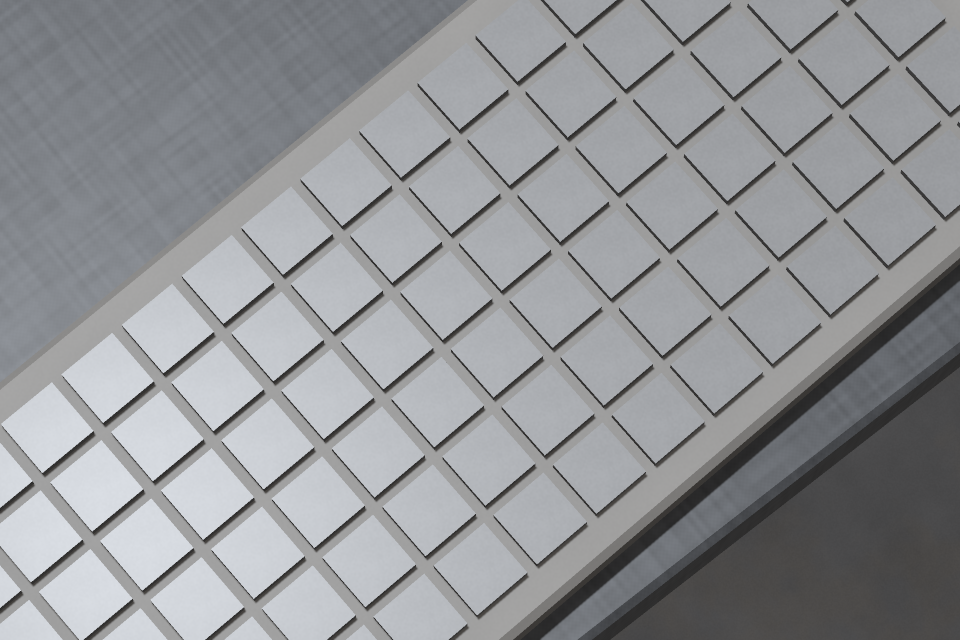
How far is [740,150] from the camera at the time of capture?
937mm

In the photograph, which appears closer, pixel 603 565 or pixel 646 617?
pixel 603 565

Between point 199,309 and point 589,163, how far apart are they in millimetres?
103

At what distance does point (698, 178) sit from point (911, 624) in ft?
2.111

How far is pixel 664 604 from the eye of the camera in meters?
1.551

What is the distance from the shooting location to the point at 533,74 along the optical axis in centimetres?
94.4

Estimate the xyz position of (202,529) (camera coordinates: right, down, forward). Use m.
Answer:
(-0.067, 0.051, 0.913)

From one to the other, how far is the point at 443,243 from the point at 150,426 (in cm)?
8.5

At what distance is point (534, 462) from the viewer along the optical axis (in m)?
0.917

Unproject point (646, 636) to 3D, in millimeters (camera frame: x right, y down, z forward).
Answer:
(68, 129, 1548)

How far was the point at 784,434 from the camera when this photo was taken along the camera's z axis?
0.937 meters

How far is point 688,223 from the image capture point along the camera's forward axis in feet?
3.058

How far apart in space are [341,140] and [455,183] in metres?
0.031

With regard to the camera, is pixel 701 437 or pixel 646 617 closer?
pixel 701 437

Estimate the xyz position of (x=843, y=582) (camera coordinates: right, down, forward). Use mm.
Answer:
(149, 108, 1553)

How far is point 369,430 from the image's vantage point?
91.9 centimetres

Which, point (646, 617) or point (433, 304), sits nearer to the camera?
point (433, 304)

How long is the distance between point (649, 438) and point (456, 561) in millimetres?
56

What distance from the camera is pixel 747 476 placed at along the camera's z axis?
0.934 meters

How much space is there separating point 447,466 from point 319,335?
4.5 cm

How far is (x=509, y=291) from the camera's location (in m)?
0.931
